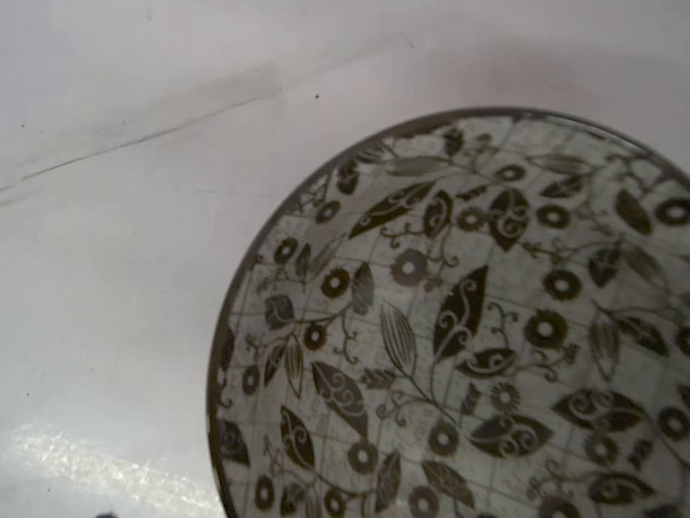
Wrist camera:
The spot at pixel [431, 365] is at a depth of 6.2 in.
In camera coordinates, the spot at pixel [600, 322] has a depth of 5.6 in.
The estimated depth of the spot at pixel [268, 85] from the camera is 6.4 in.
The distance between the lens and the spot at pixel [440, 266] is 6.0 in.
